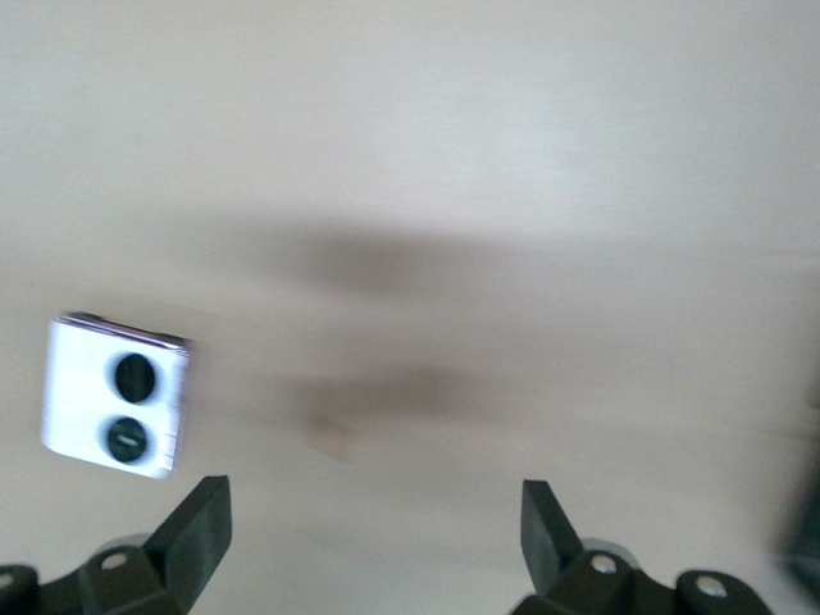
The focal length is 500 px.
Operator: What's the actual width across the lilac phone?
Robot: about 0.080 m
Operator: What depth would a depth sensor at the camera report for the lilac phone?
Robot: about 0.294 m
